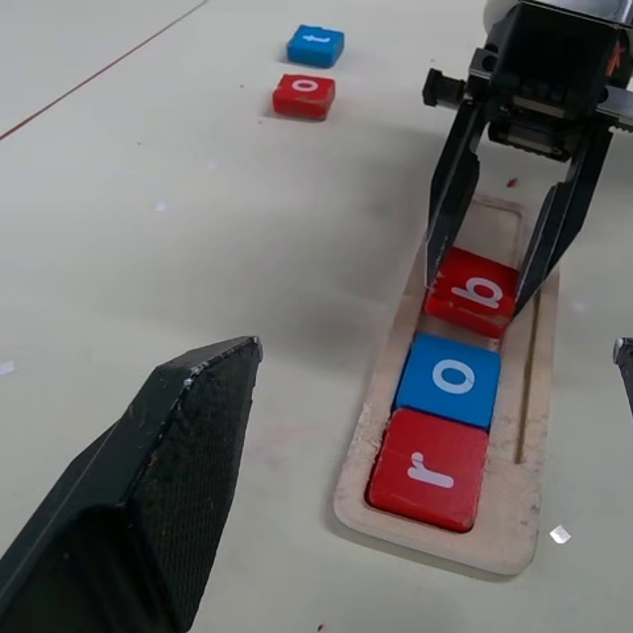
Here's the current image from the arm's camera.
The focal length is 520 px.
To pick up the block seen at (431, 462), how wide is it across (millimeters)?
Answer:
I'd estimate 31 millimetres.
How far does the wooden tray seen at (499, 546) sit from the block seen at (431, 462) (millimeters)?
Answer:
I get 30 millimetres.
